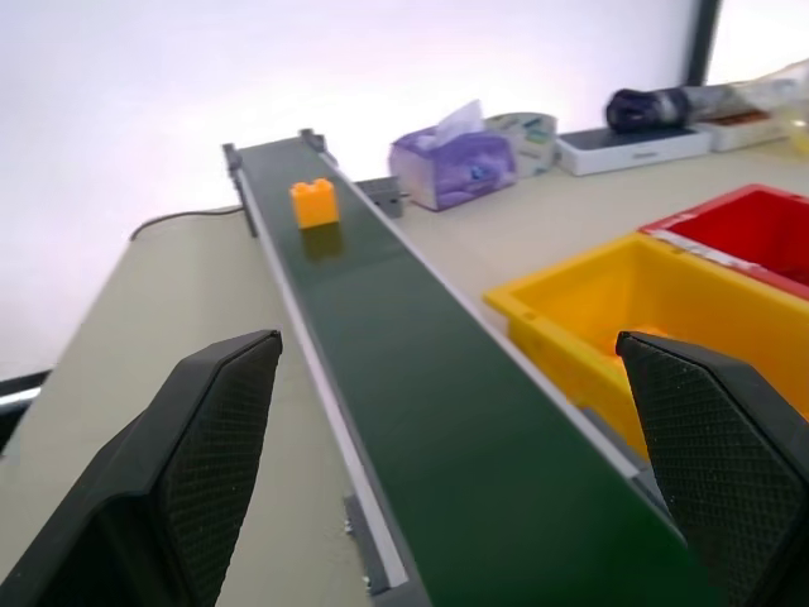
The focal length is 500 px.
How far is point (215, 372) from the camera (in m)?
0.07
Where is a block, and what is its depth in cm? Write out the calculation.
Position in the image: (312, 199)
Opposite edges: (293, 207), (335, 198)
Span in pixels = √((335 - 293)² + (207 - 198)²) = 43 px
Actual span ≈ 3.2 cm
Depth = focal length × actual span / span in pixels = 500 × 3.2 / 43 = 37.2 cm
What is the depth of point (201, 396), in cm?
6.9
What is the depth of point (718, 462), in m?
0.07
